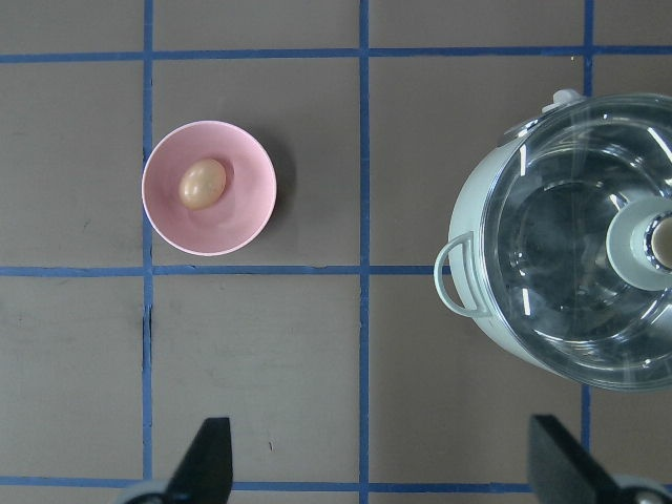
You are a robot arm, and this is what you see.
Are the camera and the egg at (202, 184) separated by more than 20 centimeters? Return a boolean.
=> true
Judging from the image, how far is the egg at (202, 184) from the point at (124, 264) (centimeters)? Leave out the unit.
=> 13.2
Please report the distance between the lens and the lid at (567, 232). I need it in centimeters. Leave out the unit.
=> 48.4
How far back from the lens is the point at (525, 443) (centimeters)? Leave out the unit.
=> 52.4
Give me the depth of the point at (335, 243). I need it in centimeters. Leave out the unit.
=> 53.2
